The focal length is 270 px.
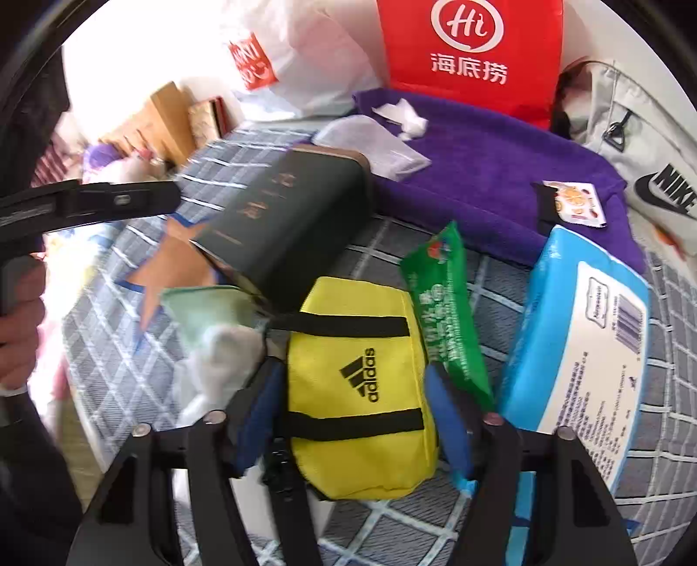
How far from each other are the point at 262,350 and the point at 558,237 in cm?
18.1

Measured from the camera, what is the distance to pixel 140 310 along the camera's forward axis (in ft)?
0.700

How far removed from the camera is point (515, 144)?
24.6 cm

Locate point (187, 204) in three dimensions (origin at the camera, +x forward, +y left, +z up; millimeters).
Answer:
(283, 216, 118)

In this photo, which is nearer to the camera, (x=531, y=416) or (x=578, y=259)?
(x=531, y=416)

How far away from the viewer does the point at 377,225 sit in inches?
8.44

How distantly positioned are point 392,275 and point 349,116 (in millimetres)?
201

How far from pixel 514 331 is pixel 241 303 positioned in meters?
0.187

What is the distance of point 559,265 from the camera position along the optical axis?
11.3 centimetres

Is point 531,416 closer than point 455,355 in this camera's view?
Yes

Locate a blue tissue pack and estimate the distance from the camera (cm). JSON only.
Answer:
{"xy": [580, 348], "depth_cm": 9.1}

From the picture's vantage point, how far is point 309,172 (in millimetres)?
169

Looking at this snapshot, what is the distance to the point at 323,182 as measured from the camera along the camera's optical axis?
0.530 feet

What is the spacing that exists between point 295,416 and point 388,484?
0.049m

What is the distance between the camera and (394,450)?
0.099 metres

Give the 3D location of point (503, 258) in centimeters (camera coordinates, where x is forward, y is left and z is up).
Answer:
(18.0, -11.3, 2.8)

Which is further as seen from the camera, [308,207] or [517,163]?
[517,163]

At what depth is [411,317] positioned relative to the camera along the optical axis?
0.450 feet

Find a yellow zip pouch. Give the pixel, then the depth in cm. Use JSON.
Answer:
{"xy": [356, 392], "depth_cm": 11.5}
